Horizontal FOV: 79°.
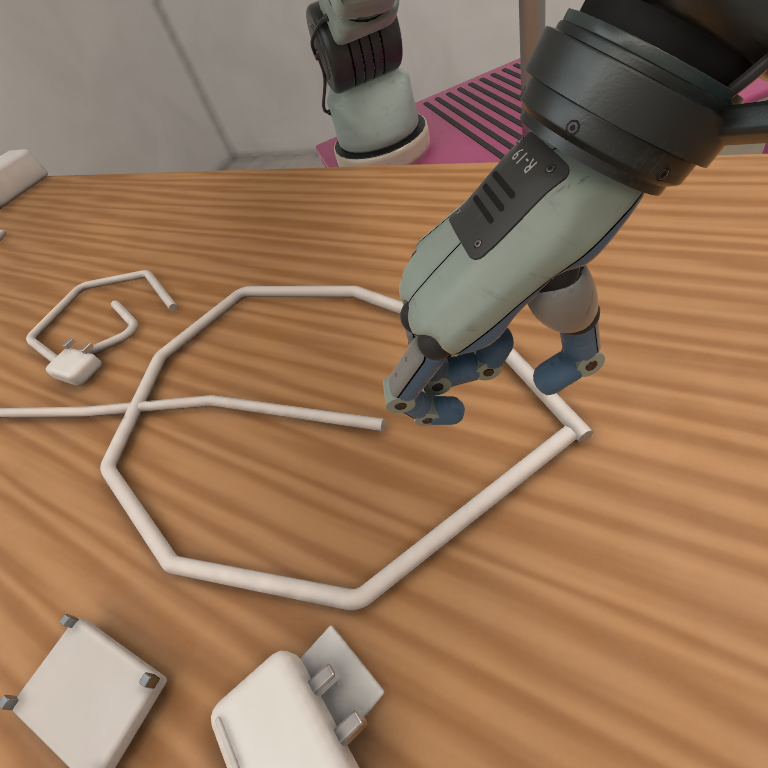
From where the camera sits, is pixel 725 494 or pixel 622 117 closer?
pixel 622 117

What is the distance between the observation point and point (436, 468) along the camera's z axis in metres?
0.324

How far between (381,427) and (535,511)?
125 millimetres

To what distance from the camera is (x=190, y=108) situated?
255.3 centimetres

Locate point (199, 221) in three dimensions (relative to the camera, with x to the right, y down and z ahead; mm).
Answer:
(-271, -239, 676)

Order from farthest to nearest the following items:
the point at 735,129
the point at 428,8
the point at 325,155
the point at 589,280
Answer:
the point at 428,8 → the point at 325,155 → the point at 589,280 → the point at 735,129

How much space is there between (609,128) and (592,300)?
2.35 inches

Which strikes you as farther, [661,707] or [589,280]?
[661,707]

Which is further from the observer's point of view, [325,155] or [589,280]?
[325,155]

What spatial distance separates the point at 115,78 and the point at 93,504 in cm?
259.7

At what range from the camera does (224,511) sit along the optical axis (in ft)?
1.138

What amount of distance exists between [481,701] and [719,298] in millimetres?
330

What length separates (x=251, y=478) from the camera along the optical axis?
360mm

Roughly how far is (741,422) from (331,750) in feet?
0.980

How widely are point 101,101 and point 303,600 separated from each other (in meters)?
2.691

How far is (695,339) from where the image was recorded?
336 millimetres

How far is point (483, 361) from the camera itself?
209 mm

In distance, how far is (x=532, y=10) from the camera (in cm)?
56.5

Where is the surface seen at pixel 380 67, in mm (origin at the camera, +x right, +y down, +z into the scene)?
(-6, -537, 781)

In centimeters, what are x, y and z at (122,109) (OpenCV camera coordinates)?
(-127.4, -133.8, 224.3)

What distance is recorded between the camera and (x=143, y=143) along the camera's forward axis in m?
2.363

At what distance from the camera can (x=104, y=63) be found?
2.137 metres

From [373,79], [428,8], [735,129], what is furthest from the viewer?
[428,8]
